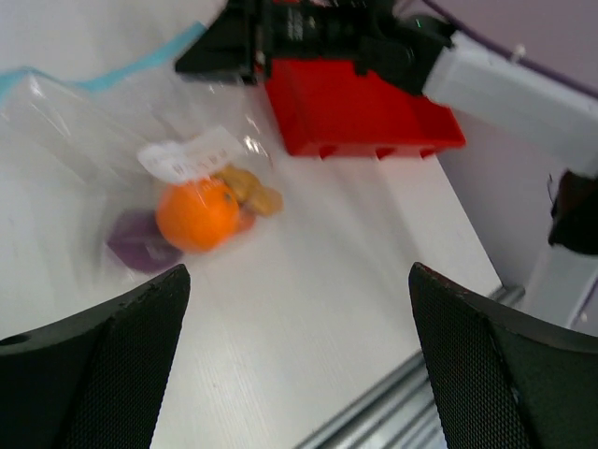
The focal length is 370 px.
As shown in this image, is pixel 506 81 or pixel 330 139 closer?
pixel 506 81

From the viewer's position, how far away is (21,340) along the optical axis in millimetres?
74

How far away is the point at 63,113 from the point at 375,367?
50.2 centimetres

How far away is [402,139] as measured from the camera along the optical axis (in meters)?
0.635

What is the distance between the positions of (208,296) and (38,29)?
0.367m

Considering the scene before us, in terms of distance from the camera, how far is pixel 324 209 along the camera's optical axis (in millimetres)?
570

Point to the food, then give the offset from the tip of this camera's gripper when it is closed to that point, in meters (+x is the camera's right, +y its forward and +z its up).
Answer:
[199, 213], offset (-0.088, 0.171, 0.030)

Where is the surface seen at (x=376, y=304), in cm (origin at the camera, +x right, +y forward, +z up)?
(11.3, 55.7, -11.8)

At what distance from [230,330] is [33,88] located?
341mm

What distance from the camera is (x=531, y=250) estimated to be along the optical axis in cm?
79.4

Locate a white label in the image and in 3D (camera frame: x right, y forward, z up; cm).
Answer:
(189, 156), at (-9.9, 32.0, 6.2)

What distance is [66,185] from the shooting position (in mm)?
374

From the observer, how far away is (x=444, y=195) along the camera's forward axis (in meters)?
0.784

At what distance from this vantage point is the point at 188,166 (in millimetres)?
311

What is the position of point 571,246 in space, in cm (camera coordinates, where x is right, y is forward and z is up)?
(29.5, 39.6, -2.1)

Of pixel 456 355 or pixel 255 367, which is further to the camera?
pixel 255 367

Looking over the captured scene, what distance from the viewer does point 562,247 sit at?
1.332 feet

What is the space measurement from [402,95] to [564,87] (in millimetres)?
543

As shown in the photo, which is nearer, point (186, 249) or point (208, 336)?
point (186, 249)
